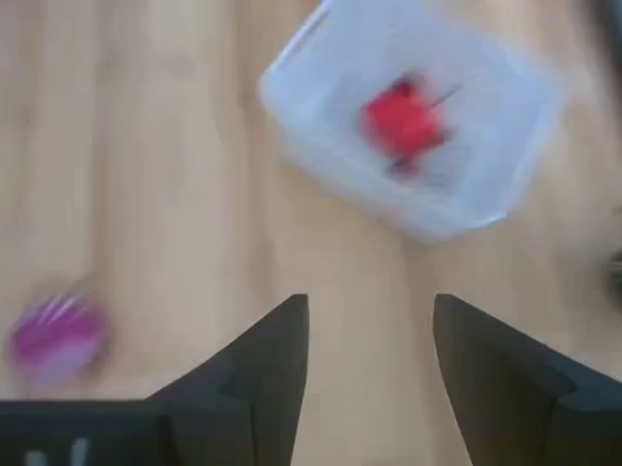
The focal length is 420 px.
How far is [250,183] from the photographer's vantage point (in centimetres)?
36.1

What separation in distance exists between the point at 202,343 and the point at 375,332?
13.3 centimetres

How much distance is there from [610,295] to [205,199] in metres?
0.364

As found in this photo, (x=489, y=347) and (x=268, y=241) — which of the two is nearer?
(x=489, y=347)

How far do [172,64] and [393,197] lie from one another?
0.781 feet

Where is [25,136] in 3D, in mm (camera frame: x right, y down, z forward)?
(-235, -79, 359)

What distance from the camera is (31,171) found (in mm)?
351

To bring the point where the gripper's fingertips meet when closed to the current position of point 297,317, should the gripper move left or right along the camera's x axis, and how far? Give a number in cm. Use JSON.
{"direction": "left", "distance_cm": 2.0}

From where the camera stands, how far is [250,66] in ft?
1.297

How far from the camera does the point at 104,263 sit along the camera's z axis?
0.333 m

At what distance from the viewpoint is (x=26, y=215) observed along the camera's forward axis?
0.340 m

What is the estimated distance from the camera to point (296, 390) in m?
0.087

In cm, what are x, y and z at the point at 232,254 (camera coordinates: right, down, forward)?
(-6.2, 1.7, 34.2)

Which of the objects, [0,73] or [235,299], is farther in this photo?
[0,73]

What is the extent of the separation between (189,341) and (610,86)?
483mm

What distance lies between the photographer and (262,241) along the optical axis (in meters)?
0.347

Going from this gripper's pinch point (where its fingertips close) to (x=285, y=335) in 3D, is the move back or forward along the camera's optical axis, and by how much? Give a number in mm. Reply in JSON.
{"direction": "back", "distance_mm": 29}

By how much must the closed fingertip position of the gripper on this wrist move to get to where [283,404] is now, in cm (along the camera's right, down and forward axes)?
(-2.2, 1.1, -3.3)

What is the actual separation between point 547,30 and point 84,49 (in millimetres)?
464

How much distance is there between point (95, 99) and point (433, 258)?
1.057ft

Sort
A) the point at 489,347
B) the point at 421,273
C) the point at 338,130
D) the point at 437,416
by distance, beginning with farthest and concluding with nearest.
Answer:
the point at 338,130
the point at 421,273
the point at 437,416
the point at 489,347

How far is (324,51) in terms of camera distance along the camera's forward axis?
38.3 cm

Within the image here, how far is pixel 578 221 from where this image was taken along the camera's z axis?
14.73 inches

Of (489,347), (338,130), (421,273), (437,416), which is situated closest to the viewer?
(489,347)

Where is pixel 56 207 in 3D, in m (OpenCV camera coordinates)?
(-0.201, -0.020, 0.343)

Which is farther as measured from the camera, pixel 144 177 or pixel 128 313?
pixel 144 177

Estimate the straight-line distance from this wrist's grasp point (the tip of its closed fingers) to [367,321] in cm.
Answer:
23.4
